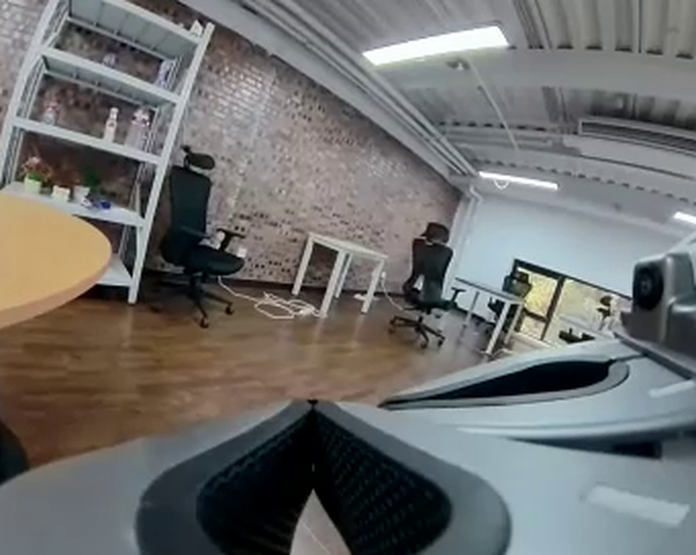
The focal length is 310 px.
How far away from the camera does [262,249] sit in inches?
124.43

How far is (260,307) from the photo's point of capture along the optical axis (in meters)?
2.728

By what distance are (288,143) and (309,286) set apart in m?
1.775

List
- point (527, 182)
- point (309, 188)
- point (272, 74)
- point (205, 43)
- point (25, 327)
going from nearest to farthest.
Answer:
point (25, 327) < point (205, 43) < point (272, 74) < point (309, 188) < point (527, 182)

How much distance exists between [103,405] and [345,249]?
2500 millimetres

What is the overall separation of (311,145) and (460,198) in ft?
13.335

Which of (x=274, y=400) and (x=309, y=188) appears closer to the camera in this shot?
(x=274, y=400)

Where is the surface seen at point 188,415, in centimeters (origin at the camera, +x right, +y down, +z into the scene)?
(-65.0, 59.5, 114.1)

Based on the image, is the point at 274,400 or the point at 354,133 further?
the point at 354,133

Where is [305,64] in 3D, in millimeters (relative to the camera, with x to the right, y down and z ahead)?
(-395, -2199, 2715)

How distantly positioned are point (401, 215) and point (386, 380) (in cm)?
319.1

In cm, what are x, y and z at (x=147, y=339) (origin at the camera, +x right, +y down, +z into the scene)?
(-111.7, 37.6, 151.7)

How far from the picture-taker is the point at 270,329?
2331 mm

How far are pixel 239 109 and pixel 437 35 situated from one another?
1772mm

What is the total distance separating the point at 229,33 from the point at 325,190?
6.431 feet

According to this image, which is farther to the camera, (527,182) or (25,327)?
(527,182)

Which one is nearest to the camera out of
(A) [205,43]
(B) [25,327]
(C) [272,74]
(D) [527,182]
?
(B) [25,327]

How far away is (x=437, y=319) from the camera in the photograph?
15.203 feet

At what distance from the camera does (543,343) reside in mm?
5194

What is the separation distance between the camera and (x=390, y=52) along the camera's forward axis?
6.676ft

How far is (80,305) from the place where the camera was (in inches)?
58.63

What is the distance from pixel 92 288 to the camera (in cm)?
175.1

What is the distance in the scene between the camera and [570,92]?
8.210ft
